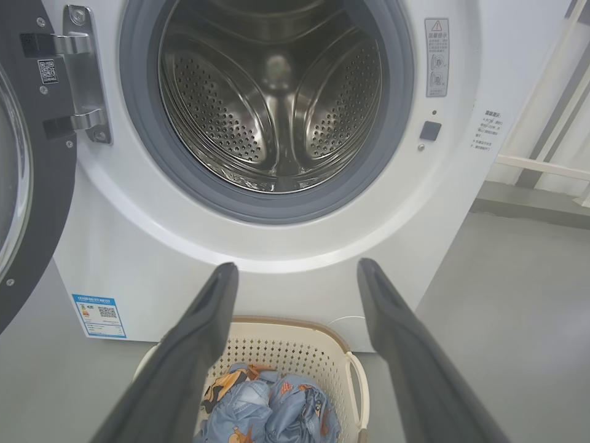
Q: Pick the farther one: the spot at pixel (351,325) or the steel drum at (275,103).
A: the steel drum at (275,103)
Q: What's the camera depth reading for the spot at pixel (571,412)? A rough figure will do.
A: about 20 inches
Q: How far into the scene is the spot at pixel (584,110), counting from the camera? A rough figure will do.
A: about 43 inches
Q: Next, the distance between the spot at pixel (571,412) and the steel drum at (275,103). A rough figure will do.
A: about 31 inches
Q: Determine whether the spot at pixel (240,355) is located at a distance greater than 40 inches from the camera. (Y/N)
A: N
Q: Distance from camera to the spot at pixel (456,312): does it exceed 40 inches? (Y/N)
A: N
Q: Calculate the distance from the spot at pixel (351,325) to the spot at pixel (240,355). A rough figure will do.
A: about 7 inches
